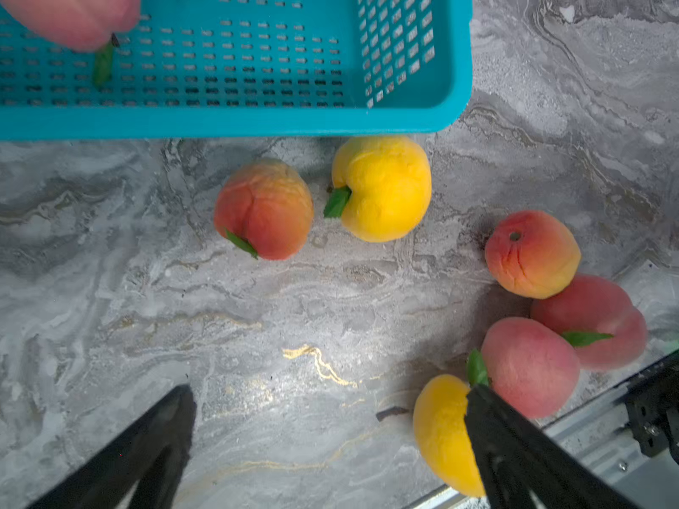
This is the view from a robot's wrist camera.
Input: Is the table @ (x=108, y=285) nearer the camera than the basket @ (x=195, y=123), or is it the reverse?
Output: basket
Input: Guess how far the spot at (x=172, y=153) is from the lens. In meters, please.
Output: 0.219
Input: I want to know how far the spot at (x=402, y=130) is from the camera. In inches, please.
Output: 6.1
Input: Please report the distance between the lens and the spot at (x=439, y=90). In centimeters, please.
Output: 17.1
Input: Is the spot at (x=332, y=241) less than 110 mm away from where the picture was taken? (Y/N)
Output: N
